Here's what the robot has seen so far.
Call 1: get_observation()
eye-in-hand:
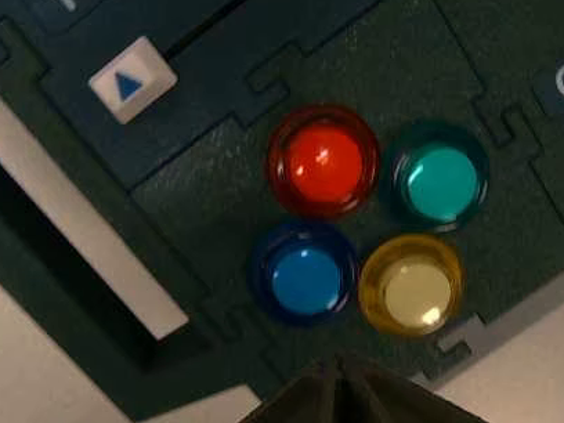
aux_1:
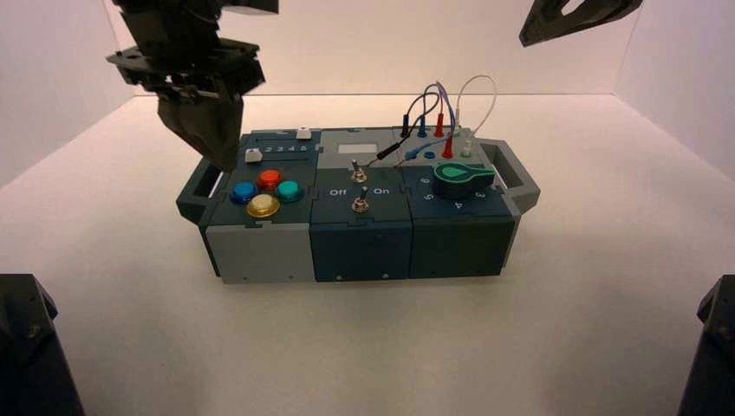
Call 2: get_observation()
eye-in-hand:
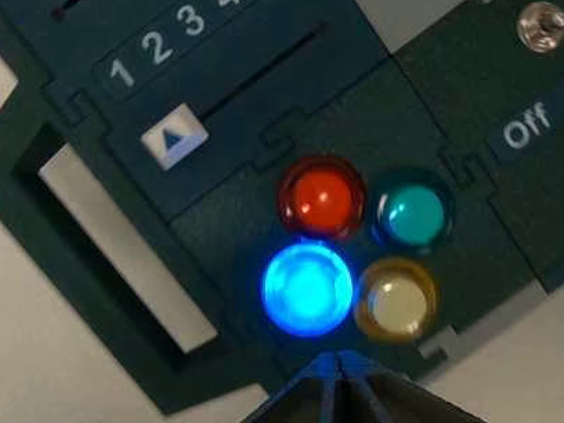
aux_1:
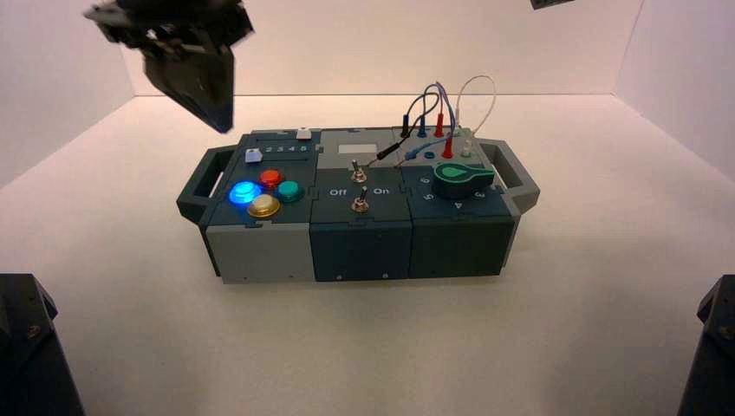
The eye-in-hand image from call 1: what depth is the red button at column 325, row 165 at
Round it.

6 in

